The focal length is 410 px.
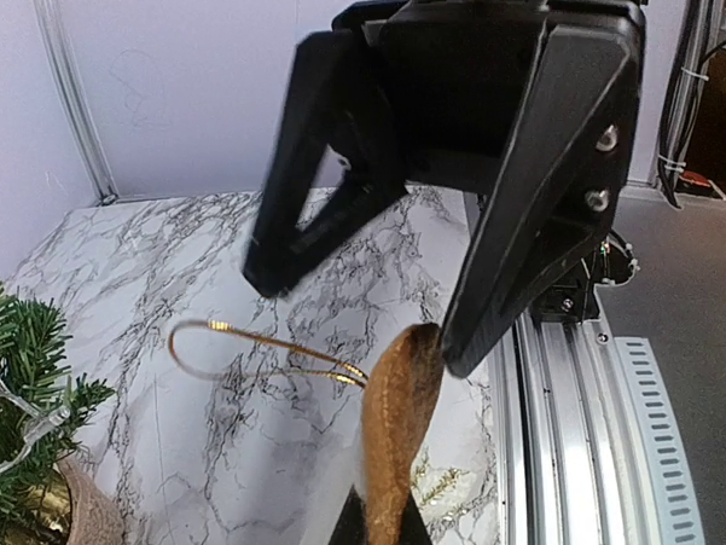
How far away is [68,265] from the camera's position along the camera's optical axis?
49.5 cm

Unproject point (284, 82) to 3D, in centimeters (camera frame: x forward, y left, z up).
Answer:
(55.4, 11.8, 28.1)

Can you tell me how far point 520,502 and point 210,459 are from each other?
223 mm

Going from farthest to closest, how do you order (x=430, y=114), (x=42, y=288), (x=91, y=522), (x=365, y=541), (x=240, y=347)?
1. (x=42, y=288)
2. (x=240, y=347)
3. (x=91, y=522)
4. (x=430, y=114)
5. (x=365, y=541)

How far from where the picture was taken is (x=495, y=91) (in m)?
0.107

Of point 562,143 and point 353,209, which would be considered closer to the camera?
point 562,143

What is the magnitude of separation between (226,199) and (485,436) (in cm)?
47.9

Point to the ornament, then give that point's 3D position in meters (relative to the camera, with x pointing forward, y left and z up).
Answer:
(400, 433), at (0.079, -0.008, -0.033)

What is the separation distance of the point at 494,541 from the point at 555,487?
59mm

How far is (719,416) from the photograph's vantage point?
239 millimetres

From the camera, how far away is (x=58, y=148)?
58.5cm

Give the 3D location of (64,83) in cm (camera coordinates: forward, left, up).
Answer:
(55.3, 54.5, 34.5)

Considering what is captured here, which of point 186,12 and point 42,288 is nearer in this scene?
point 42,288

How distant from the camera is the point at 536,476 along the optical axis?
0.787ft

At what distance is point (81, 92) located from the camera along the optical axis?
0.586m

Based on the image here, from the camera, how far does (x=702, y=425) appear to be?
238 millimetres

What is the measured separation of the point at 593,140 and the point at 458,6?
62 mm

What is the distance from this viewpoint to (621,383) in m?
0.286
